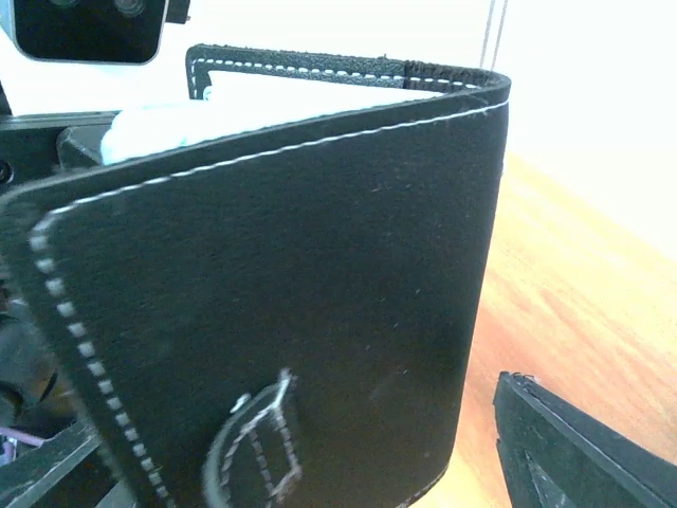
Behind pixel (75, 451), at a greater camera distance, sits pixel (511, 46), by 0.642 metres.
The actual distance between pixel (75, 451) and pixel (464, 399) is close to 0.418 metres.
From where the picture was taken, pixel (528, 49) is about 0.674 metres away.
